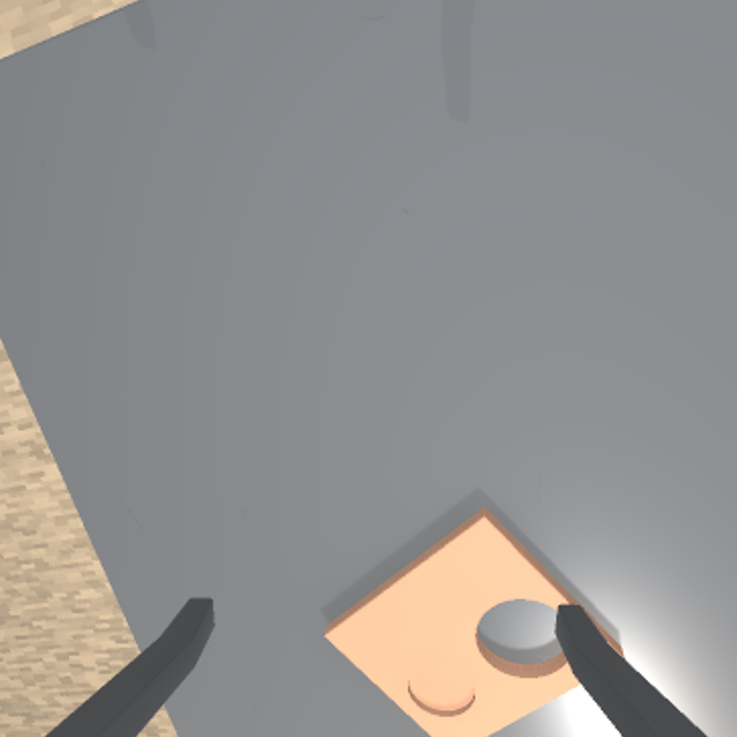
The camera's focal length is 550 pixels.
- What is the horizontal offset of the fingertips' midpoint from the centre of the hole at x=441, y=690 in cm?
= 14
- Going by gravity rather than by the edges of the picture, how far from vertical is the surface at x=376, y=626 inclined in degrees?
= 90
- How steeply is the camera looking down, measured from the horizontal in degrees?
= 71
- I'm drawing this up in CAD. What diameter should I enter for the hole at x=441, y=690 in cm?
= 4
